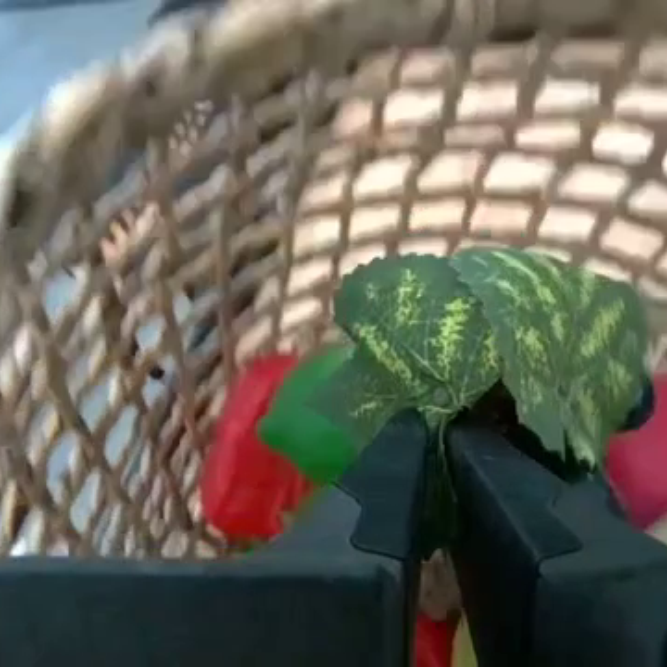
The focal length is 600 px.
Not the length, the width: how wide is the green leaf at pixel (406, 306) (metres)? 0.020 m
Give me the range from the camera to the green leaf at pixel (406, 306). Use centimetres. 10.3 cm
